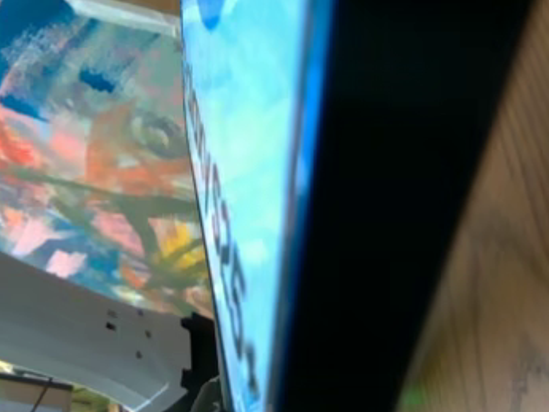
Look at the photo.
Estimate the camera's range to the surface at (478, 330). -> Around 32.9 centimeters.
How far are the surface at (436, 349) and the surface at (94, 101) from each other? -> Around 75.4 centimeters.
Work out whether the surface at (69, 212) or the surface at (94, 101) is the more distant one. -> The surface at (69, 212).
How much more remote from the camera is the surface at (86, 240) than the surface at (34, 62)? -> Around 41.7 centimeters.
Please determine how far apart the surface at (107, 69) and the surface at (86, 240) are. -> Around 54.4 centimeters.
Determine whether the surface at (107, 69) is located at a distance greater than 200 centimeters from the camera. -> Nope.
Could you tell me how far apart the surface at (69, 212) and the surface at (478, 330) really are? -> Around 102.9 centimeters.
